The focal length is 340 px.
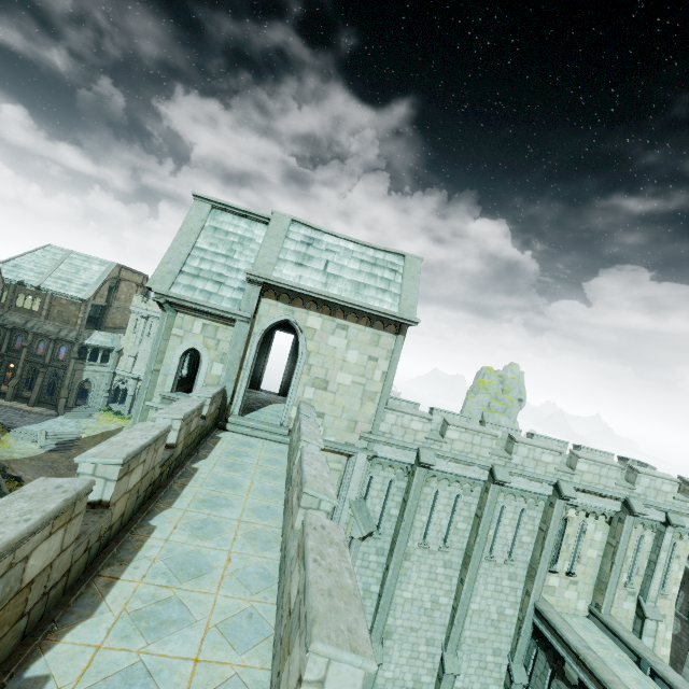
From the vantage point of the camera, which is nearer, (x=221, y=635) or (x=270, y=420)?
(x=221, y=635)

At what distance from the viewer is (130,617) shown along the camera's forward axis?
4492mm

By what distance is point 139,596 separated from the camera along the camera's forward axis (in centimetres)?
483

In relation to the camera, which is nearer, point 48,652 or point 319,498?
point 48,652

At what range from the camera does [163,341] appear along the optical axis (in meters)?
12.9

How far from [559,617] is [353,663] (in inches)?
663

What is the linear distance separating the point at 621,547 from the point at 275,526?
56.0 feet

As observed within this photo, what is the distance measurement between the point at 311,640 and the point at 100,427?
163 feet

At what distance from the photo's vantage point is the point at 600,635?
14898 millimetres

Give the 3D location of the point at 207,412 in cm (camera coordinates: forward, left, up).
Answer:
(1078, 430, -214)

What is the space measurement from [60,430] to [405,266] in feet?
148

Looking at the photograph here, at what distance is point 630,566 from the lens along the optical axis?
16312mm

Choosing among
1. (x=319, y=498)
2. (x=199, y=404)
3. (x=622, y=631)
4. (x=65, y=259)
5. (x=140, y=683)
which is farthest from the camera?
(x=65, y=259)

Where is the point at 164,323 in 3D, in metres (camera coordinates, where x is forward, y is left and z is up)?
(12.77, 6.68, 0.78)

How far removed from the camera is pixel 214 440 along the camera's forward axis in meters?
11.4

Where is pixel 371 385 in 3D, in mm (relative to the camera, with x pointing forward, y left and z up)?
(14156, -1128, -1703)

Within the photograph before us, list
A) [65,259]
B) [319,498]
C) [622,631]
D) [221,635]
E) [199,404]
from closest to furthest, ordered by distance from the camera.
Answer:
[221,635], [319,498], [199,404], [622,631], [65,259]

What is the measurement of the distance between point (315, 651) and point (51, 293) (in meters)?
57.0

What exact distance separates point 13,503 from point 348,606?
380 centimetres

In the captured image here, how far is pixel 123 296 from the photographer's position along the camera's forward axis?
53.8 meters

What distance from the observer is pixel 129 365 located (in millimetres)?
48156

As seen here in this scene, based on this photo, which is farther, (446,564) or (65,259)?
(65,259)

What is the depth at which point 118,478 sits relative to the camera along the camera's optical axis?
17.4 ft
